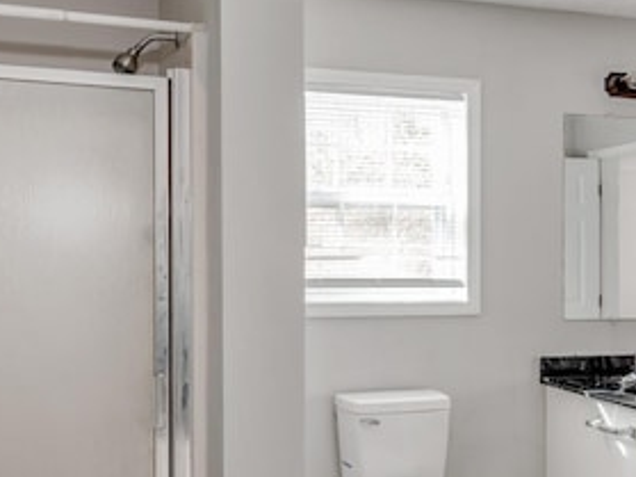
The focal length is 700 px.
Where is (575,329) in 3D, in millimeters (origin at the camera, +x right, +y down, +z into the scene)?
(1127, 416, 3223)

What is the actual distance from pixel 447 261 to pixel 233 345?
65.7 inches

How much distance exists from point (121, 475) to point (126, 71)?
1.21 metres

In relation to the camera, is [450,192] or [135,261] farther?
[450,192]

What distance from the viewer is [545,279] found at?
10.4 ft

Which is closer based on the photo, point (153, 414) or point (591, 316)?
point (153, 414)

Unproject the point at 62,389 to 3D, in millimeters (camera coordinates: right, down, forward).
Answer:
(-647, 381, 1702)

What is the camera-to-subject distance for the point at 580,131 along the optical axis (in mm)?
3266

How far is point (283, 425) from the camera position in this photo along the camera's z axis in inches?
63.2

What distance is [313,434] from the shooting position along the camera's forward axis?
280 cm

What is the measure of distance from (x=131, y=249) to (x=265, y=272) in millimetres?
398

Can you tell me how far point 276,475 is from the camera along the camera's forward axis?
1598mm

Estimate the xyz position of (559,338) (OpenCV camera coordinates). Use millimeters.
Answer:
(1051, 453, 3196)

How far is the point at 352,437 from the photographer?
2.71 metres

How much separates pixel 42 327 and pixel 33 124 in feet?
1.66

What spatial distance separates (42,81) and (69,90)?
0.07 meters

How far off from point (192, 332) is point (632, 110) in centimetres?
250

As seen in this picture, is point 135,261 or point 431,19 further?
point 431,19

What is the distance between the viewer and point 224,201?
1.59 m

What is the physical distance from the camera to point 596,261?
3.25m

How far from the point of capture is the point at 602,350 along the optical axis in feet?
10.7
